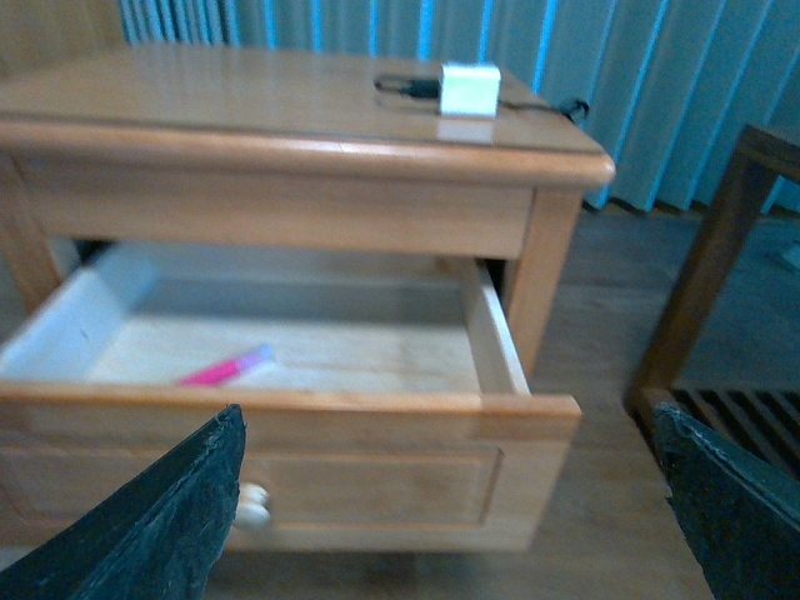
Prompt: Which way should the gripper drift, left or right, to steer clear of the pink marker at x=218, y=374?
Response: right

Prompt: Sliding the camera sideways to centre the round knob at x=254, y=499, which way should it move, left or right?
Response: left

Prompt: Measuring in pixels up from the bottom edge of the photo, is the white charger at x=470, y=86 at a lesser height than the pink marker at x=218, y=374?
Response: no

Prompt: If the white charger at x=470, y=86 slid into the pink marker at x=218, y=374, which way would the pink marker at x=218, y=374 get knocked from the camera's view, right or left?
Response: left

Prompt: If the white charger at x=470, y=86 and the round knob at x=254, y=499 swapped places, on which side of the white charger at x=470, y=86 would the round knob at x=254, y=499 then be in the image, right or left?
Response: right

